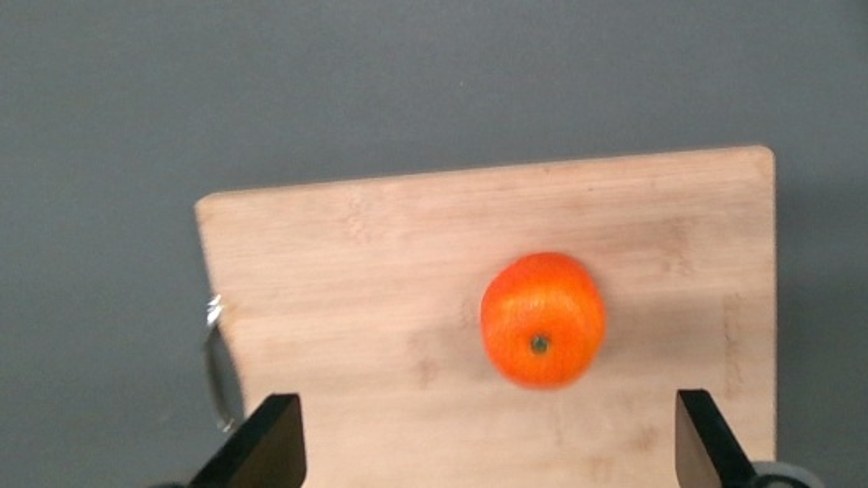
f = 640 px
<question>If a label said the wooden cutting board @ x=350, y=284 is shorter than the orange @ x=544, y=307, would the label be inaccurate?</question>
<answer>yes</answer>
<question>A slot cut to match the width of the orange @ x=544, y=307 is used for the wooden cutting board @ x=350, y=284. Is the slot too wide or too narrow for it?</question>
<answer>too narrow</answer>
